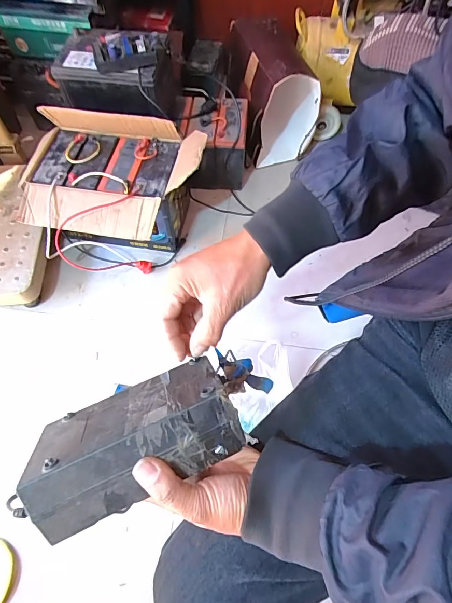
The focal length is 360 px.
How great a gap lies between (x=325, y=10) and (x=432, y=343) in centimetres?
129.2

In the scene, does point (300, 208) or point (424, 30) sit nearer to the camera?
point (300, 208)

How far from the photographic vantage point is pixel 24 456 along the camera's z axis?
0.724 meters

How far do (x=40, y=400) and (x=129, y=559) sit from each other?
363 millimetres

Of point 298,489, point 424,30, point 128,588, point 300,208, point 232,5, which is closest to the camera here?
point 298,489

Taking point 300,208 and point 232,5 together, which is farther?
point 232,5

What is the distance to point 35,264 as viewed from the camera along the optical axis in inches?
32.34

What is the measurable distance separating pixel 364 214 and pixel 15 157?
3.307 feet

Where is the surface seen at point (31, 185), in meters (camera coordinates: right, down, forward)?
(-0.421, -0.251, 0.773)

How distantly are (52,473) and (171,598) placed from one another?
0.179 meters

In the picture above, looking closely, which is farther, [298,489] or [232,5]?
[232,5]

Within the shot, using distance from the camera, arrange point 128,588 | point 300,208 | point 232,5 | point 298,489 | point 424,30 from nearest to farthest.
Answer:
point 298,489, point 300,208, point 128,588, point 424,30, point 232,5

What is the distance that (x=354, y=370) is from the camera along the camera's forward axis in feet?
1.260

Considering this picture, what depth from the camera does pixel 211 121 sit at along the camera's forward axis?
0.940 meters

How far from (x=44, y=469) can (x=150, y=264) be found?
0.660 m

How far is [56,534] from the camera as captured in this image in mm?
285

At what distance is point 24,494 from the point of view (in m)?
0.276

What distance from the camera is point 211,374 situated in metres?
0.338

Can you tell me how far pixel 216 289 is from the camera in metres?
0.323

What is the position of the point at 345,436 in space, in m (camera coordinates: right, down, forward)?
(0.116, 0.130, 0.346)

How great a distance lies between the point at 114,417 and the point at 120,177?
0.616 meters

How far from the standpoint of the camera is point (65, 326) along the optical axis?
854mm

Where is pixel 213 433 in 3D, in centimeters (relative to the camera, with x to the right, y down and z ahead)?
(-1.1, 11.2, 30.2)
